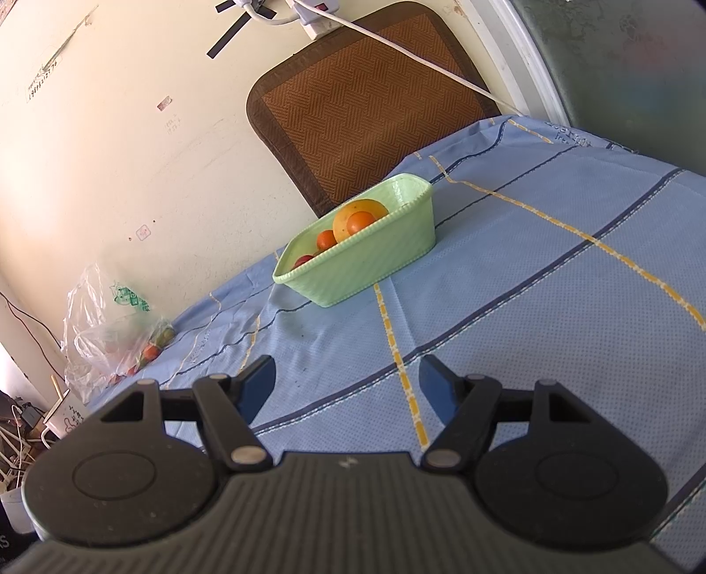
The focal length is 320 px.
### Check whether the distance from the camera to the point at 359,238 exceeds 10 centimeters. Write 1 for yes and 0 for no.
1

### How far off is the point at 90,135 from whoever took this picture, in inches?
~18.7 inches

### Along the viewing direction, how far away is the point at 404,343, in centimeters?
~21.2 centimeters

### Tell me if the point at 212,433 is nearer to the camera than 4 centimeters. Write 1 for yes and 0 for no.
0

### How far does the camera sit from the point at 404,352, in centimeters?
~20.6 centimeters

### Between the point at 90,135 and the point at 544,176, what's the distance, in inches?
~30.7 inches

